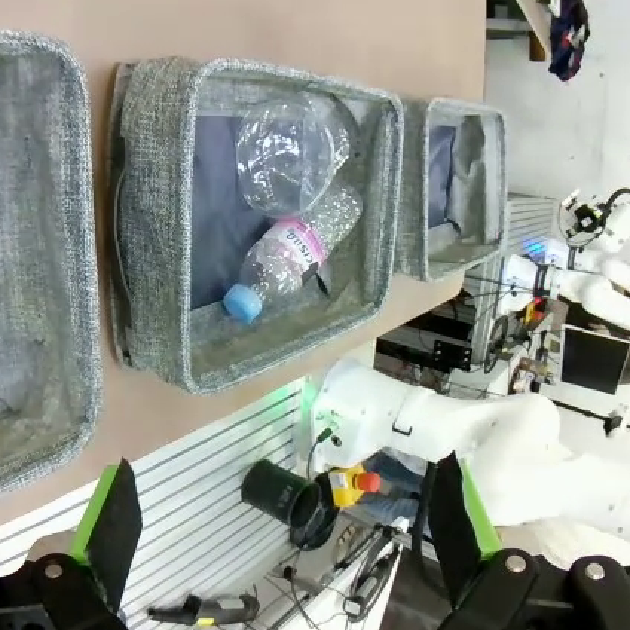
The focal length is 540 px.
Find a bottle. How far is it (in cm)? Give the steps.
Pixel: (290, 251)
Opposite edges: (270, 229), (314, 273)
Apparent size = √((314 − 270)² + (273 − 229)²) = 62 px
Real size ≈ 5.4 cm
Distance from the camera = focal length × real size ÷ apparent size = 540 × 5.4 ÷ 62 = 47.0 cm
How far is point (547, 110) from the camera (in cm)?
276.1
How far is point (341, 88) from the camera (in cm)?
40.2
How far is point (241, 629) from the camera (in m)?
0.914
